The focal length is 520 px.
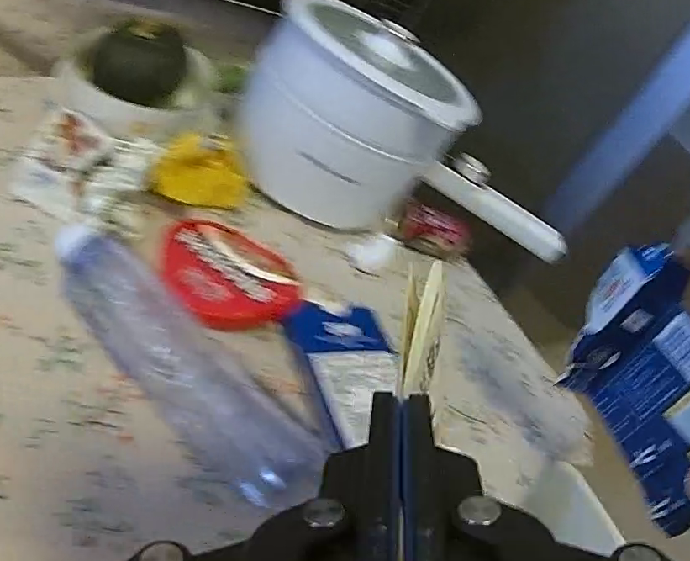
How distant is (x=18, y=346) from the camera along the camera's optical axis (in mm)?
286

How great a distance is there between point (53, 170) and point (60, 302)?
11.1 cm

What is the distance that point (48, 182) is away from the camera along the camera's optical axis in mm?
360

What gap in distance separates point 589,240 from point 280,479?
2.051ft

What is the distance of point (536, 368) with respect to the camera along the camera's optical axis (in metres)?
0.569

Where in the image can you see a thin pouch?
(427, 316)

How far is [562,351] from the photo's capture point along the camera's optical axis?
1264mm

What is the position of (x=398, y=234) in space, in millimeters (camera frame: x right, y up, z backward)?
(61, 53, -590)

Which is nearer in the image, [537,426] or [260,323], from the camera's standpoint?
[260,323]

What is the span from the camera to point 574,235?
68.9cm

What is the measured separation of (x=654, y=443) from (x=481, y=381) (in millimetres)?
202

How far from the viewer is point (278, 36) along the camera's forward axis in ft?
1.518

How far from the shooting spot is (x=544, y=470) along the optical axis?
454 mm

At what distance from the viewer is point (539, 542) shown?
2.71 inches

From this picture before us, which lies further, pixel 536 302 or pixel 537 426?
pixel 536 302

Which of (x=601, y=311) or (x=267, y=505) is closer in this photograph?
(x=267, y=505)

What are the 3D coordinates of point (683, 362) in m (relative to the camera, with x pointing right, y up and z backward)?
(0.245, -0.060, -0.315)

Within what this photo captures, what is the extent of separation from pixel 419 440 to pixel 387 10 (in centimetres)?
65.5
